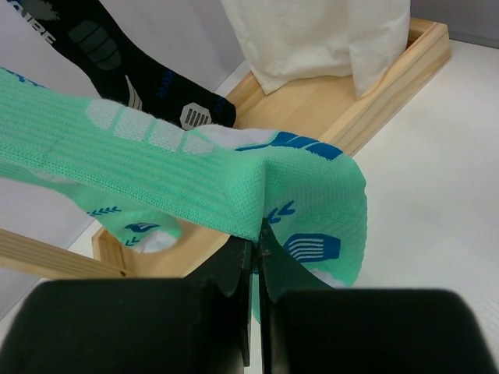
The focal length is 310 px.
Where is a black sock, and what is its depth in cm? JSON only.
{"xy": [79, 27], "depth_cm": 35.8}
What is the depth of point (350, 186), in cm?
15.0
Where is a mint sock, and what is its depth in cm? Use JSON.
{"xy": [219, 178], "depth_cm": 12.0}
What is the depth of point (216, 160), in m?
0.126
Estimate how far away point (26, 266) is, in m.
0.362
